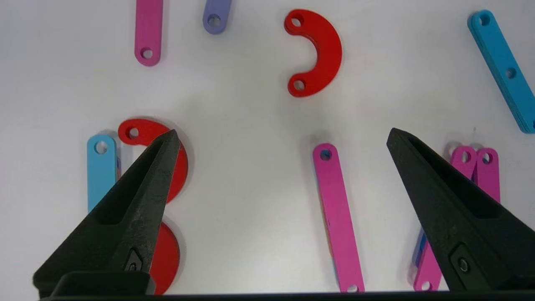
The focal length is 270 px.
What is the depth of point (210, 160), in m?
0.214
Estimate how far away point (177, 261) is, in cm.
20.6
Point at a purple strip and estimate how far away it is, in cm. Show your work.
Pixel: (217, 15)
Edge pixels: (203, 13), (227, 18)
Size in pixels = √((227 − 203)² + (18 − 13)²) = 25 px
Physical size ≈ 1.9 cm
Depth = focal length × physical size / size in pixels = 270 × 1.9 / 25 = 20.5 cm
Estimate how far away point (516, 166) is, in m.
0.234
